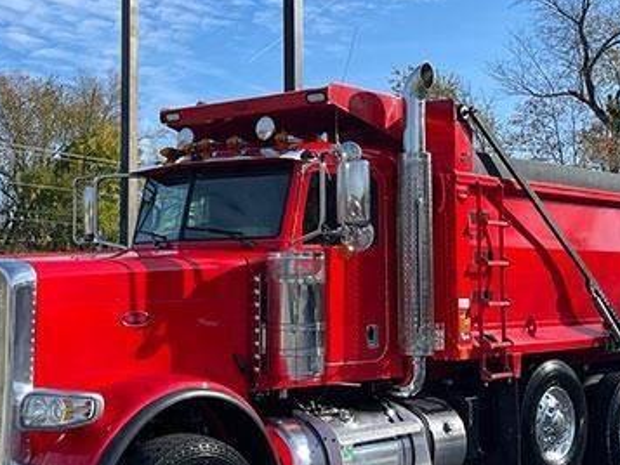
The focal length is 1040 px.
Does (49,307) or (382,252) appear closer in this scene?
(49,307)

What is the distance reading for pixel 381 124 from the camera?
23.6 ft

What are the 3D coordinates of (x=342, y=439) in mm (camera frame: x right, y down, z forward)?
(196, 1236, 6270)

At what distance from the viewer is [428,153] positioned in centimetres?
714

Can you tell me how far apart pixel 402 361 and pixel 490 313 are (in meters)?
0.87

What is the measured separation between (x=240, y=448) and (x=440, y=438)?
1881 millimetres

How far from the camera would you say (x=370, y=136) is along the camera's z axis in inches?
287

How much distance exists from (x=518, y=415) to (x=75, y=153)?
49.0 metres

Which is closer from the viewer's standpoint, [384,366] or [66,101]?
[384,366]

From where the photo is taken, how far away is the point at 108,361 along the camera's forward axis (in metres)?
5.39

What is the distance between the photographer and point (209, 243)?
6.57m

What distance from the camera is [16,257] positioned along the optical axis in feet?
18.5

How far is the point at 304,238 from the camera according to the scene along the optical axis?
20.9 ft

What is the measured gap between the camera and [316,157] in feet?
21.4

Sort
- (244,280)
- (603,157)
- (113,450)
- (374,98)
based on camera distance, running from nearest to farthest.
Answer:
(113,450)
(244,280)
(374,98)
(603,157)

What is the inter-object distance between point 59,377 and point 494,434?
152 inches

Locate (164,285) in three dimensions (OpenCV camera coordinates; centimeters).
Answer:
(-80, 29, 567)

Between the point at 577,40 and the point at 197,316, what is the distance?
30.9m

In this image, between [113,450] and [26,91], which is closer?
[113,450]

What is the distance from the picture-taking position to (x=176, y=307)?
18.8 ft

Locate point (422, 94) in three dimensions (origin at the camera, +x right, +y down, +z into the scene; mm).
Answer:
(769, -943, 7034)

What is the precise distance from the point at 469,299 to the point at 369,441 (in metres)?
1.41

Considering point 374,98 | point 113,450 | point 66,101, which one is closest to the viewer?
point 113,450
